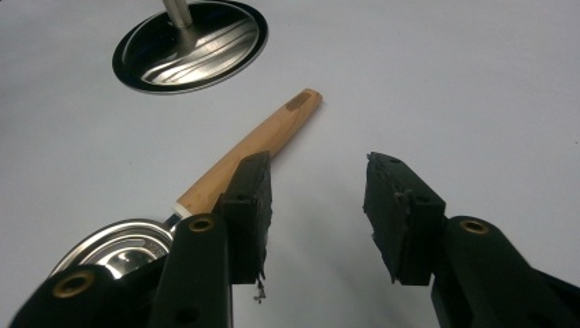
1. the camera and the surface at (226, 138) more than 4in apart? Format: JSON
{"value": true}
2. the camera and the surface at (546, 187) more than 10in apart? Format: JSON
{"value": false}
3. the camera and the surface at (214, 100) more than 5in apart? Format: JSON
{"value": true}
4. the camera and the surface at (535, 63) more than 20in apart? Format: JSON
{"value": false}
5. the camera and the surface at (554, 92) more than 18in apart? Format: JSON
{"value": false}
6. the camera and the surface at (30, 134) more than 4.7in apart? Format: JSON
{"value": true}
